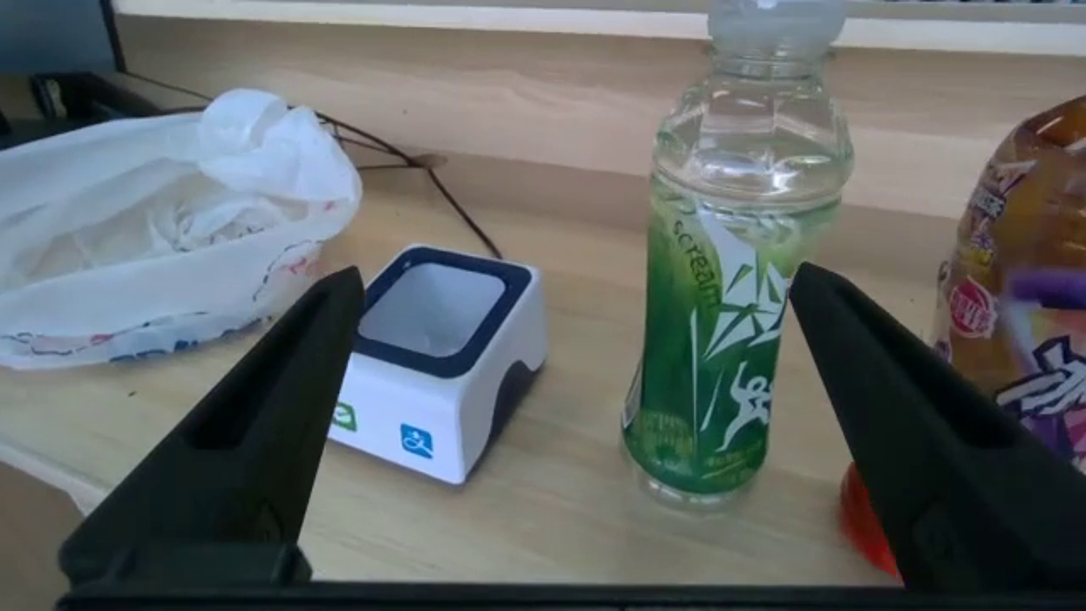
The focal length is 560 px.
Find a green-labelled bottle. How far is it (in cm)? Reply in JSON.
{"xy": [732, 270], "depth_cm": 18.2}
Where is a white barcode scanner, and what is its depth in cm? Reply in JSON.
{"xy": [438, 355], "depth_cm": 26.7}
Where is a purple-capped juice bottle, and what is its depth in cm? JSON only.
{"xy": [1022, 323], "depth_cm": 15.6}
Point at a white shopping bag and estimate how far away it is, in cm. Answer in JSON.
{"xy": [162, 221], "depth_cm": 49.7}
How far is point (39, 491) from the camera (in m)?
0.307
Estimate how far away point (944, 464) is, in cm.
7.5
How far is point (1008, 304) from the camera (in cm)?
15.8
